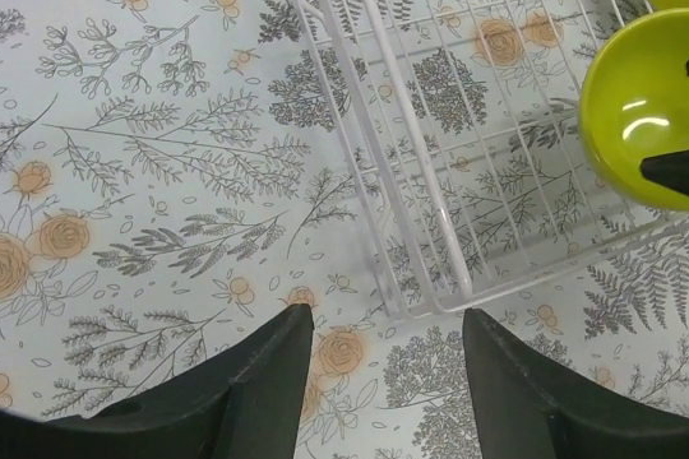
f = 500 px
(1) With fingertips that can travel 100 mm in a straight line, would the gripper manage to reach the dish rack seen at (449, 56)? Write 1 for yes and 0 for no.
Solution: 0
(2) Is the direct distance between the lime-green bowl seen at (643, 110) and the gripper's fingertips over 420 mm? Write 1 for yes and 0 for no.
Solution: 0
